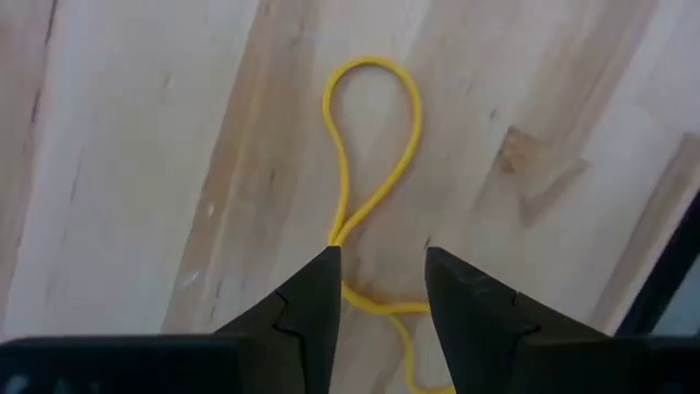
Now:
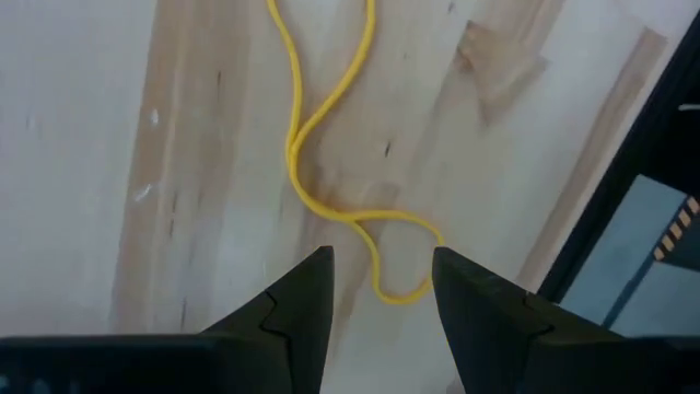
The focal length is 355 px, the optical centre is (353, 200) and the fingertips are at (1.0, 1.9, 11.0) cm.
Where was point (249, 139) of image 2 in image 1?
[294, 232]
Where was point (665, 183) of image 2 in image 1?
out of view
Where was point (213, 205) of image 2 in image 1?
[254, 293]
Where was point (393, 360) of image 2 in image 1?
out of view
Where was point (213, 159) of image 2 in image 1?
[259, 250]
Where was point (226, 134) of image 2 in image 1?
[274, 227]
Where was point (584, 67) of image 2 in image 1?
[626, 168]
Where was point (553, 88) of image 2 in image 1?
[596, 185]
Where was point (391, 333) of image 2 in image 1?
out of view
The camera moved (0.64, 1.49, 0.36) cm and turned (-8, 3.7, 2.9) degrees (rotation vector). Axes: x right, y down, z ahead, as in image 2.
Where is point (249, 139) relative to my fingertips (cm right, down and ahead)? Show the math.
Match in image 1: (294, 232)
Lens distortion: small
With the camera's turn undone = (294, 232) rotated by (8, -3.7, -2.9) degrees = (271, 186)
Shift in y = 186 - 139 = 47 px
Pixels from centre = 186 - 200 = -14 px
Depth = (focal length * move down - pixels from centre * move ahead) / shift = (355 * 1.49 - (-14) * 0.36) / 47 = (528.95 - (-5.04)) / 47 = 533.99 / 47 = 11.4 cm
Right of the camera = (x - centre x) * depth / focal length = (249 - 353) * 11.4 / 355 = -3.3 cm
Down from the camera = (y - centre y) * depth / focal length = (139 - 200) * 11.4 / 355 = -2.0 cm
Offset = (right, down, depth) - fingertips = (-3.3, -2.0, 11.4) - (1.0, 1.9, 11.0) = (-4.3, -3.9, 0.4) cm
Would the fingertips close on that exact spot? no
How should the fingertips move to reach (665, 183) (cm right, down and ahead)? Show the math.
Match in image 1: out of view, so can't triangulate
Estimated depth ≈ 17.5 cm
Right of the camera ≈ 15.6 cm
Down from the camera ≈ -0.8 cm
Offset = (right, down, depth) - fingertips = (15.6, -0.8, 17.5) - (1.0, 1.9, 11.0) = (14.6, -2.7, 6.5) cm
Would the fingertips close on that exact spot? no
